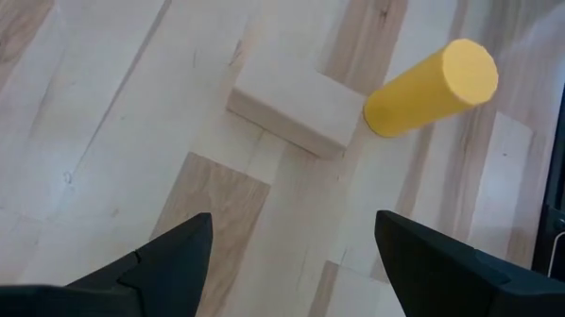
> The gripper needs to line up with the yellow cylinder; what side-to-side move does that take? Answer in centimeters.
Something like 6.7 centimeters right.
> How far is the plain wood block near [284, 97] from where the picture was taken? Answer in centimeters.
Somewhere near 14.2 centimeters.
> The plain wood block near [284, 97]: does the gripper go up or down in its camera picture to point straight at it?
The gripper should go up.
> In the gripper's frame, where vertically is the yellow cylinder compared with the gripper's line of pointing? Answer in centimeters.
Roughly 4.7 centimeters up.
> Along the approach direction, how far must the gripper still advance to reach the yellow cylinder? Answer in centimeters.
Still 3.6 centimeters.
